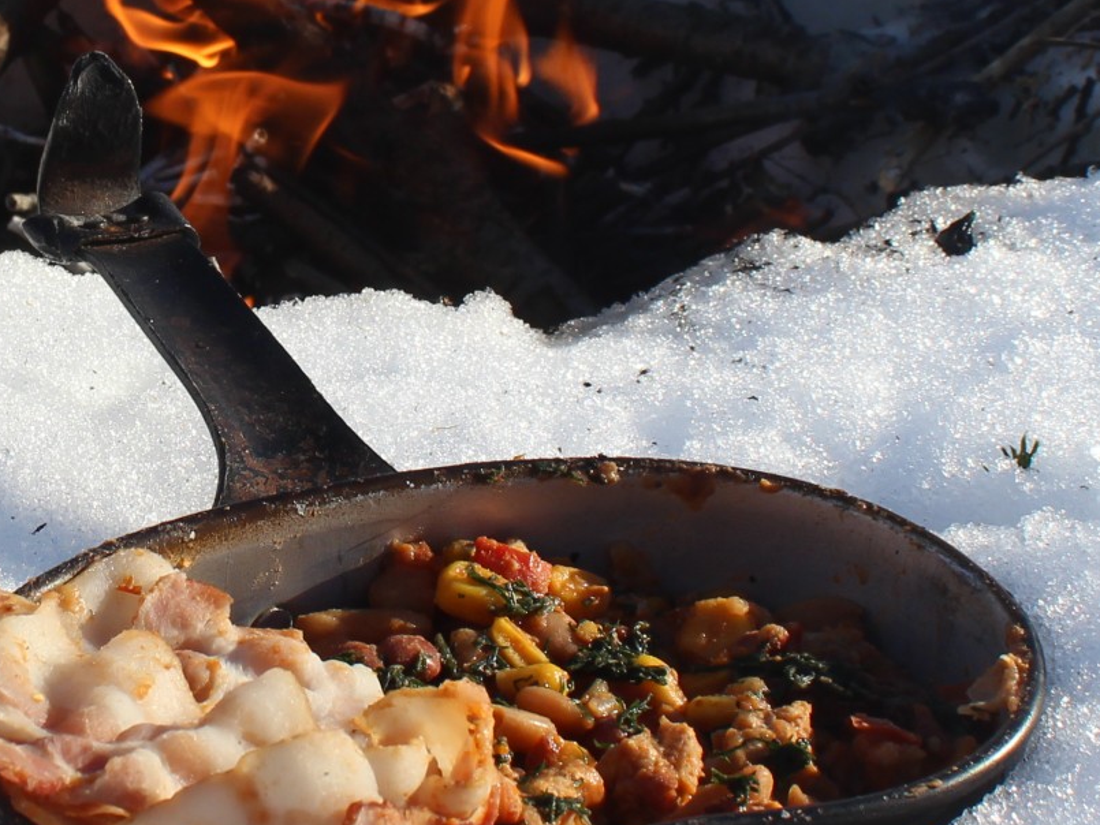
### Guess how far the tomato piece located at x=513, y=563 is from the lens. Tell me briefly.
The depth is 40.5 cm.

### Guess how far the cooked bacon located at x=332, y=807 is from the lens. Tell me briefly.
The depth is 32.2 cm.

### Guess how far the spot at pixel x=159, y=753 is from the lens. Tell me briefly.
The depth is 33.0 cm.

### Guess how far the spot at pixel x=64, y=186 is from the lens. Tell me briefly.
The depth is 46.5 cm.

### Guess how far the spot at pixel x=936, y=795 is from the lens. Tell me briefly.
The depth is 35.3 cm.

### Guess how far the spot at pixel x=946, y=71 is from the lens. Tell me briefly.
The depth is 61.7 cm.

